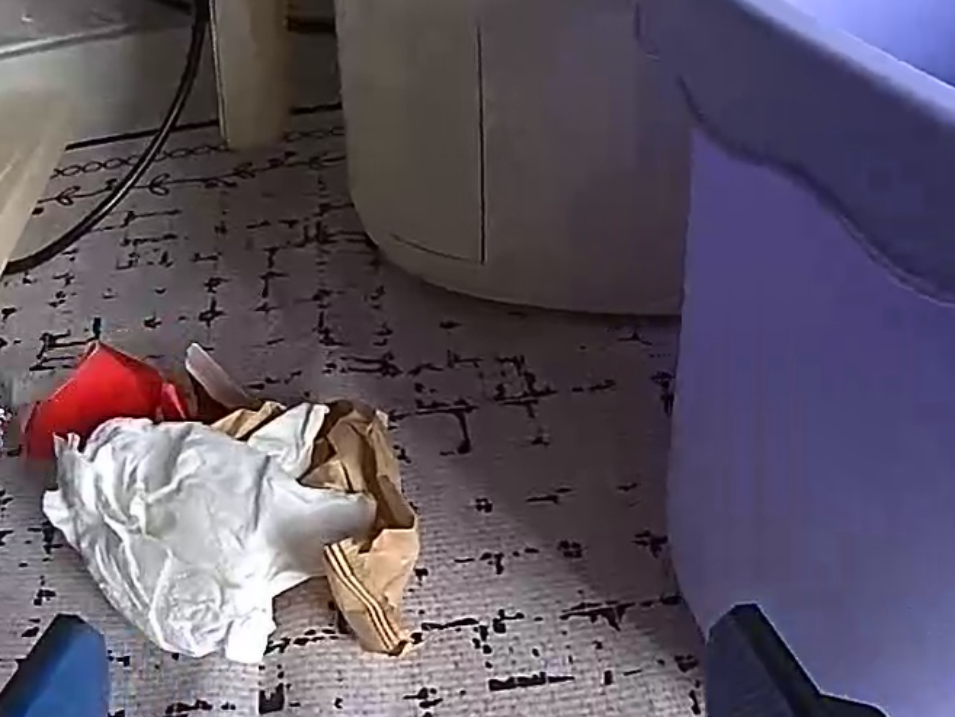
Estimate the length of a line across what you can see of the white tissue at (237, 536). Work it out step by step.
True size ≈ 7.7 cm
Opposite edges: (78, 549), (366, 527)
Apparent size = √((366 - 78)² + (549 - 527)²) = 289 px
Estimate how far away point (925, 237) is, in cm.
8.7
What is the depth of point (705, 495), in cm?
18.7
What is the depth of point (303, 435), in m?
0.239
